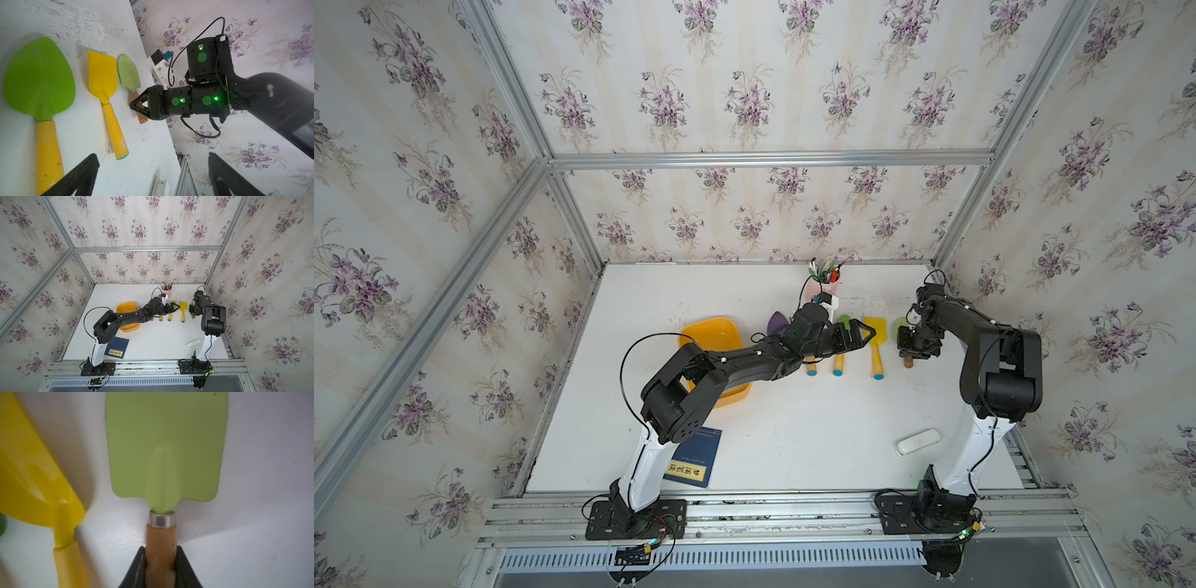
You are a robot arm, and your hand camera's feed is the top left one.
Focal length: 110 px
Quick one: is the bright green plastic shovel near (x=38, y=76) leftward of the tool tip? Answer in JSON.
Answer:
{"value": true}
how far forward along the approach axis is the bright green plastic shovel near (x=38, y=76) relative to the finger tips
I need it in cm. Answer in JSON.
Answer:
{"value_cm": 8.2}
